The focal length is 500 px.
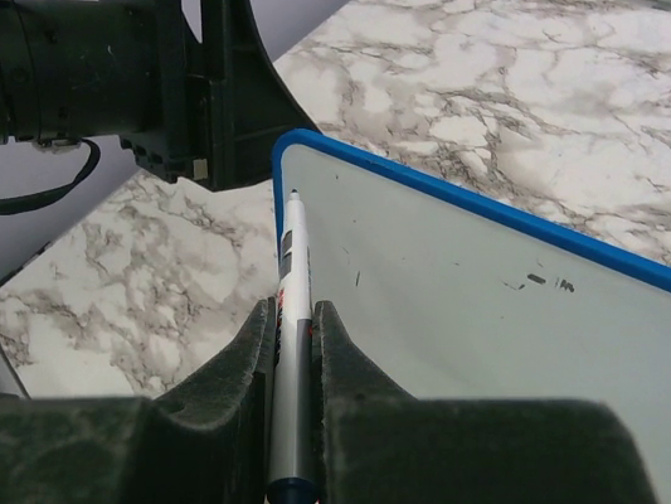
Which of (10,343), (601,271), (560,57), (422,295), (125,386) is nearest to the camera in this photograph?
(601,271)

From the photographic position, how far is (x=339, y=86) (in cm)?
56.3

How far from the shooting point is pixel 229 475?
6.7 cm

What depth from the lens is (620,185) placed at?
41.6cm

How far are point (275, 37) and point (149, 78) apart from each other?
49.2cm

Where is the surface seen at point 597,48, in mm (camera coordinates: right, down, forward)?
(270, -210, 511)

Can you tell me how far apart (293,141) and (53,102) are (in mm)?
98

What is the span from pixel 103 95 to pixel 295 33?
1.738ft

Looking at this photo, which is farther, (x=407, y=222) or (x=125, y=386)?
(x=125, y=386)

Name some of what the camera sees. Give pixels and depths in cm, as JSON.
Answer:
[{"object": "white marker", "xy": [292, 258], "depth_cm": 15.7}]

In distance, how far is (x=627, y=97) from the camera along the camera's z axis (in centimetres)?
46.6

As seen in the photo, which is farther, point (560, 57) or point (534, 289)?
point (560, 57)

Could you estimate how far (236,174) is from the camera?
0.24m

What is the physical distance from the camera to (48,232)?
0.56 metres

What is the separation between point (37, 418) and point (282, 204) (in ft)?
0.72

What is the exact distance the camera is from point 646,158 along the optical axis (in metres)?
0.42

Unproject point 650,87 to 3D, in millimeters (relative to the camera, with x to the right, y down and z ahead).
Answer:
(296, -155, 467)

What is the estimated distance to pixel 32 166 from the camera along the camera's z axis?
511mm
